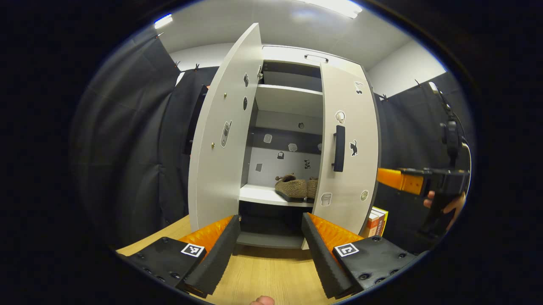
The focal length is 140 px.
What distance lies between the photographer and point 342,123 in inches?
16.88

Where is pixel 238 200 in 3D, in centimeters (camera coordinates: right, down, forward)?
(-12.2, 19.9, 48.3)

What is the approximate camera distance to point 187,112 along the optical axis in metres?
1.033

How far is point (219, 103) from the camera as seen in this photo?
22.6cm

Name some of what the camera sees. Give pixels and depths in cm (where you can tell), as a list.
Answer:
- wooden counter (262, 275)
- shoe cabinet (292, 63): 53.9 cm
- white shelf (258, 194): 55.6 cm

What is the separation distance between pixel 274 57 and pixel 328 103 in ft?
1.344

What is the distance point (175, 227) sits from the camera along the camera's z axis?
643mm

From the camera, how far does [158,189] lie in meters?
0.812

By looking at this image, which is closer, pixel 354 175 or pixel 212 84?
pixel 212 84

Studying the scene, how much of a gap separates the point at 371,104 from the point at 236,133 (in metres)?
0.582

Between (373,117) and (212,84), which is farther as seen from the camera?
(373,117)

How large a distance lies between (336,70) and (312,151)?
0.549 m

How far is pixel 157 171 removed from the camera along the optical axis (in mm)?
814

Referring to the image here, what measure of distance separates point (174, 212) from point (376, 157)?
5.034ft

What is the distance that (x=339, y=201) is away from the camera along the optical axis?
41.9 cm

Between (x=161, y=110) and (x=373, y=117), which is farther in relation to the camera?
(x=161, y=110)

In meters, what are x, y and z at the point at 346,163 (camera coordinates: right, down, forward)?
(0.266, 0.035, 0.421)

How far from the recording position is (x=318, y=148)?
0.804m
